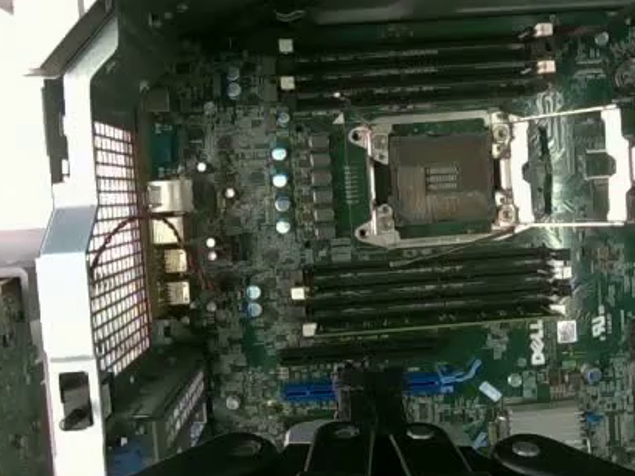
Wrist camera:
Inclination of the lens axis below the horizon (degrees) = 87 deg
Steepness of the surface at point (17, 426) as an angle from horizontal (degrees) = 88 deg
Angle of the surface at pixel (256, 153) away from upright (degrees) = 89 deg
